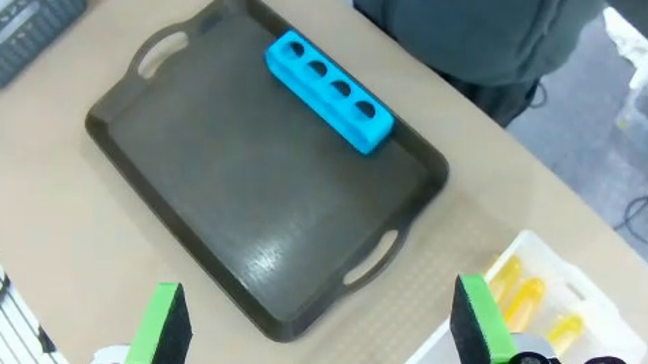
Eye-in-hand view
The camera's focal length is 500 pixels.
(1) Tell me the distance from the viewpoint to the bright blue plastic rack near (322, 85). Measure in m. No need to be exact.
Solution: Approximately 0.57m.
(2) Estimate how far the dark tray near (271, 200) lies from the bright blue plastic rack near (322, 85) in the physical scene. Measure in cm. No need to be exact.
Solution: Approximately 15cm.
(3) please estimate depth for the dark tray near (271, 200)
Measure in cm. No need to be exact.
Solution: Approximately 58cm.
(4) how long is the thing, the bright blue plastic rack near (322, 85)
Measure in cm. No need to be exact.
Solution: Approximately 18cm.
